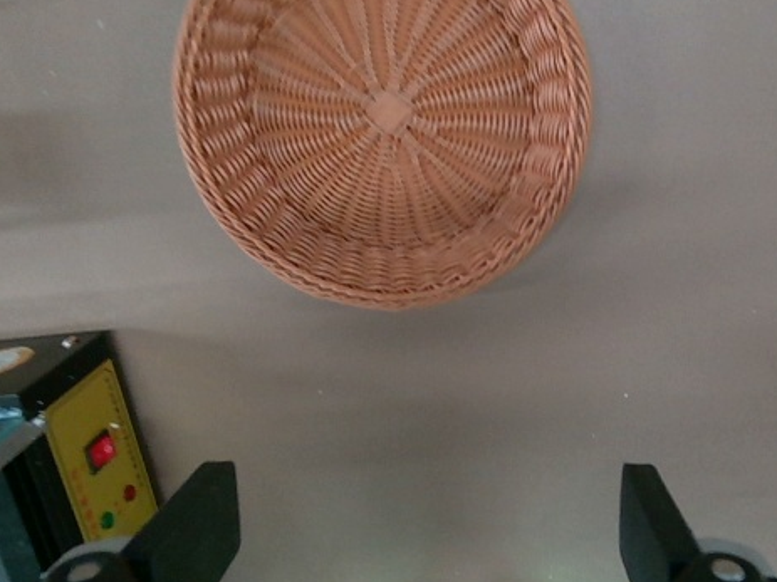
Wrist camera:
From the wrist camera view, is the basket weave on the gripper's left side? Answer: Yep
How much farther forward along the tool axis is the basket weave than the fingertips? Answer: Close to 36.0cm.
